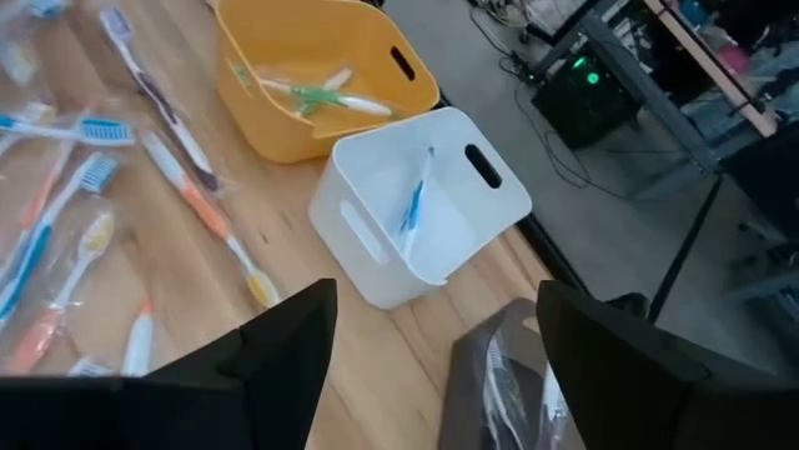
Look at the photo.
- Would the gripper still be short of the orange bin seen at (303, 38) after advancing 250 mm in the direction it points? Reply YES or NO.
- YES.
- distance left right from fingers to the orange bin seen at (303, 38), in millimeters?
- 112 mm to the left.
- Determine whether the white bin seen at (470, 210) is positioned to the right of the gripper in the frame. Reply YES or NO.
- YES.
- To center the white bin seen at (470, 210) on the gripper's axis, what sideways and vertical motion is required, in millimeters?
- Go 70 mm to the right and 93 mm down.
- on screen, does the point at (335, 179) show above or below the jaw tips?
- The point at (335, 179) appears above the jaw tips in the image.
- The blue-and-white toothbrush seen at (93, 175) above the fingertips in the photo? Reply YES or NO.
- YES.
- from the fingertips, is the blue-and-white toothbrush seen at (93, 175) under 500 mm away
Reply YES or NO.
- YES.
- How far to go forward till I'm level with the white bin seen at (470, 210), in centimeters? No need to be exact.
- That'd be 35 cm.
